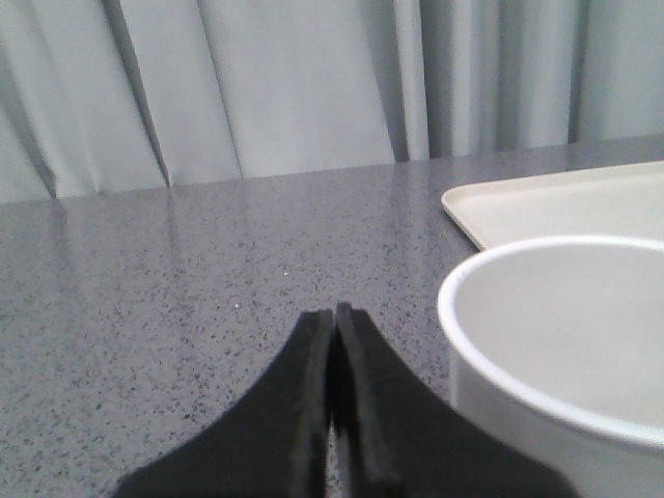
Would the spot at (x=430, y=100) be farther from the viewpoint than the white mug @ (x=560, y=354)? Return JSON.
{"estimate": true}
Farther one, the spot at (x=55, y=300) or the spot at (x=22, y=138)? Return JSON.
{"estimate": "spot at (x=22, y=138)"}
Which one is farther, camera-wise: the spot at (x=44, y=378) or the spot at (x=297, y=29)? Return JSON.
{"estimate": "spot at (x=297, y=29)"}
